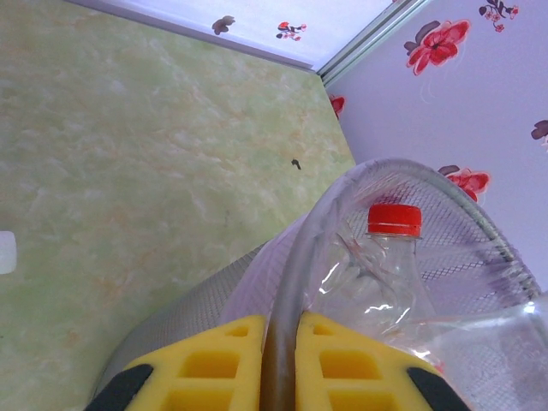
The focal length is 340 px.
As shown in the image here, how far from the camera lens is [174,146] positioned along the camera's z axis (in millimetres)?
430

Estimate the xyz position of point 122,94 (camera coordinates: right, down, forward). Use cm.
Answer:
(-18.5, -13.6, 41.0)

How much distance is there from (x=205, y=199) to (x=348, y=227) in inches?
10.81

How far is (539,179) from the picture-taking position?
547 mm

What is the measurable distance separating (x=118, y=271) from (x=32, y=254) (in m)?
0.07

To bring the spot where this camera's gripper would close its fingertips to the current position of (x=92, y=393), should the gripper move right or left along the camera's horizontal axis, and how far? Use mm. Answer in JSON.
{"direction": "left", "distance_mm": 154}

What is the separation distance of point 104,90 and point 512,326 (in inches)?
18.17

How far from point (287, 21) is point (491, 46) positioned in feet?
1.17

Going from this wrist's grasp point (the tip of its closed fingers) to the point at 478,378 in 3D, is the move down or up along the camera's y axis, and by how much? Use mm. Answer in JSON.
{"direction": "down", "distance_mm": 95}

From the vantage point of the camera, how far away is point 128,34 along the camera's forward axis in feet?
1.48

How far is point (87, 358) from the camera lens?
0.29 m

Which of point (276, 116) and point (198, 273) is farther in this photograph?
point (276, 116)

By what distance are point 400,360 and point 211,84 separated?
20.30 inches

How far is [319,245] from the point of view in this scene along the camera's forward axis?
110mm

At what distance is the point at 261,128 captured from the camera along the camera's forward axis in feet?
1.82

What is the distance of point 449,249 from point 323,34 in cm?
57.4

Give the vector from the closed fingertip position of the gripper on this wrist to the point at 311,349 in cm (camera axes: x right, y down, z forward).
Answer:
(0.7, 0.1, -2.4)

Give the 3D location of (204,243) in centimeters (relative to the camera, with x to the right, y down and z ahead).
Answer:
(-8.4, 4.6, 40.4)

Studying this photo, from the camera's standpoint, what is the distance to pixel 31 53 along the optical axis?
357 mm

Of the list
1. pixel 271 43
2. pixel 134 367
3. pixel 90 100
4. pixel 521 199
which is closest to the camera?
pixel 134 367

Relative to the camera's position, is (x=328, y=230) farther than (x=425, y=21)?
No

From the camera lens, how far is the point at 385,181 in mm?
189

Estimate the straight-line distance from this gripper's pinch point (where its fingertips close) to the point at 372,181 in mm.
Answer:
105

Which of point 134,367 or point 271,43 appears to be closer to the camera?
point 134,367

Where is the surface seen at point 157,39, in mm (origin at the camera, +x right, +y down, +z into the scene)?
(-168, -238, 481)

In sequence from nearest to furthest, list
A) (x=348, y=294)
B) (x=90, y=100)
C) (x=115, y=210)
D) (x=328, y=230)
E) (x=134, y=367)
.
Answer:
(x=134, y=367) → (x=328, y=230) → (x=348, y=294) → (x=115, y=210) → (x=90, y=100)

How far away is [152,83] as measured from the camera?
0.45m
